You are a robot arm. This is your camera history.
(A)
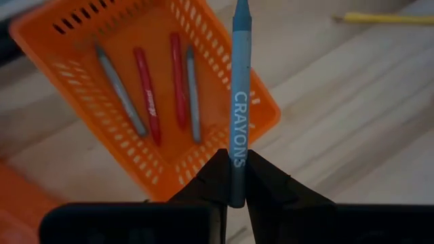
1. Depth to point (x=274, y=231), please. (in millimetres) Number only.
64
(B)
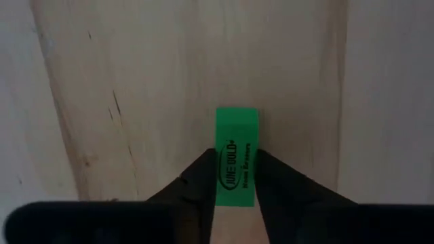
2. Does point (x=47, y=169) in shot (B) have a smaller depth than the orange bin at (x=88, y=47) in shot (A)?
Yes.
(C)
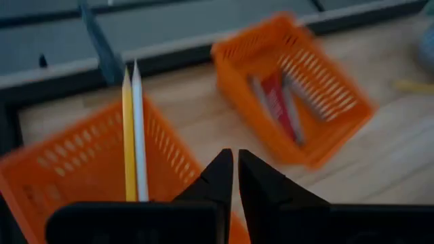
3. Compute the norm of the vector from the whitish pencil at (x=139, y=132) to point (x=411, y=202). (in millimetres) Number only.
320
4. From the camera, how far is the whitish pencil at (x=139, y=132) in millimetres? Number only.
175
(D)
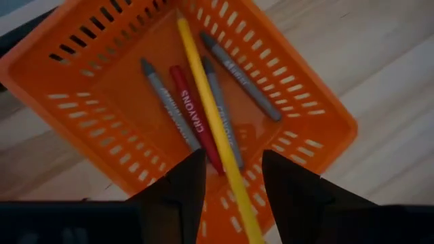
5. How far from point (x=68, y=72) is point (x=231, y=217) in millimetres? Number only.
134
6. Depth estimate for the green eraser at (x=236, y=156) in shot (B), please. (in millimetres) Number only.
94
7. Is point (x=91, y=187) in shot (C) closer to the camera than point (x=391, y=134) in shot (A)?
Yes.
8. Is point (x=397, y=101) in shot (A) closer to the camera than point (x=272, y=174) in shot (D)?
No.
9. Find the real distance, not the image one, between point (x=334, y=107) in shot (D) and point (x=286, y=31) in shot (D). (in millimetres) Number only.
82
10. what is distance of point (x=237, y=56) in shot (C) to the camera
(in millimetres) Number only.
255
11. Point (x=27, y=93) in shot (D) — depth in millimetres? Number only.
100
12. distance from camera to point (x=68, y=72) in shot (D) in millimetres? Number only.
127
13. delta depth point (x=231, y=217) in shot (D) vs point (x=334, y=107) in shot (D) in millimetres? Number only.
23
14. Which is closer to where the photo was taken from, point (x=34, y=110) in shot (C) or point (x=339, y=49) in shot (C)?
point (x=34, y=110) in shot (C)
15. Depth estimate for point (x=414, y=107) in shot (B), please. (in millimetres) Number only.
99
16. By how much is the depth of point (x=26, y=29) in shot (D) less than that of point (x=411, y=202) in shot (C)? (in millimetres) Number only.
127
